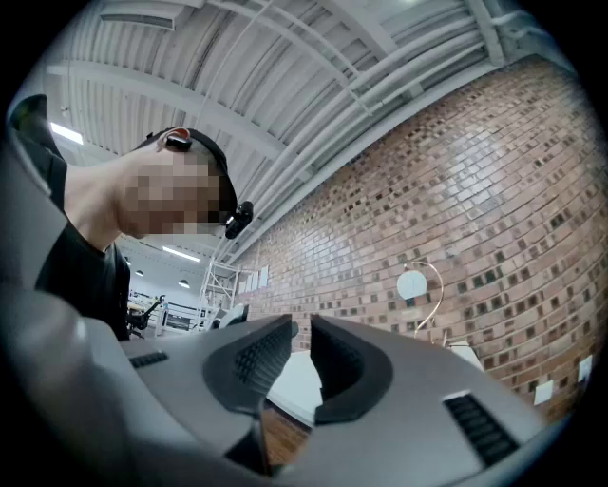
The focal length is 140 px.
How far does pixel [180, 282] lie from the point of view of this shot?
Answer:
377.5 centimeters.
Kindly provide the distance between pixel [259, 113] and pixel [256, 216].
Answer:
159.0 centimeters.
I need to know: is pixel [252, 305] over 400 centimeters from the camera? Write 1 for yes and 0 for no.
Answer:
0
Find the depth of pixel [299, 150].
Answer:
174.1 centimeters.
